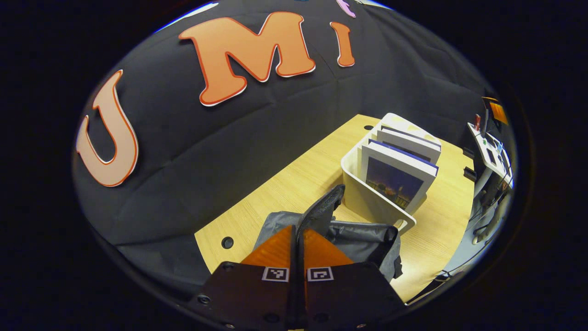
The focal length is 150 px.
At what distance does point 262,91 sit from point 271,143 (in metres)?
0.21

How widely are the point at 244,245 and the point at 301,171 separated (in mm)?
392

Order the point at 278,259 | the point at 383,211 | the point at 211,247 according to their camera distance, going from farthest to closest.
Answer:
the point at 211,247, the point at 383,211, the point at 278,259

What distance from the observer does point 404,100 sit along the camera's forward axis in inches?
33.02

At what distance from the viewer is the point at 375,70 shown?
24.12 inches

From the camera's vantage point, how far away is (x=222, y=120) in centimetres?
32.1

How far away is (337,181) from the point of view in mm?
522

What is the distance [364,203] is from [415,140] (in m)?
0.22

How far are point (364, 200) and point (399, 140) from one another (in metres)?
0.19

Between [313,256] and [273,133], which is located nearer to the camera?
[313,256]

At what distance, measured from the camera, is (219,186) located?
44.1cm

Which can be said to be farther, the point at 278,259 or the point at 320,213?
the point at 320,213

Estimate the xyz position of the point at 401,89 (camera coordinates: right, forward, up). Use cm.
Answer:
(86.2, 75.6, 70.8)

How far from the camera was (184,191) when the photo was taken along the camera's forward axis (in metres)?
0.35

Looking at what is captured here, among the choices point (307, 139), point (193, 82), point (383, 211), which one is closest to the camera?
point (193, 82)

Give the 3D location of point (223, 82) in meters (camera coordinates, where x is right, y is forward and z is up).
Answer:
(-0.160, 0.259, 0.226)

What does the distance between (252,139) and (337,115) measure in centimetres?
47.5

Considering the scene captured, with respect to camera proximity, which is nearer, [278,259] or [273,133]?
[278,259]

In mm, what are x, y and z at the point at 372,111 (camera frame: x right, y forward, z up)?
(553, 847, 449)

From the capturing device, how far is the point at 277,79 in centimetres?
34.7

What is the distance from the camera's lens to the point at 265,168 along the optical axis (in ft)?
1.80

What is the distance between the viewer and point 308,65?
0.37 m

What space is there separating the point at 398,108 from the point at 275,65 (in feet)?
3.58
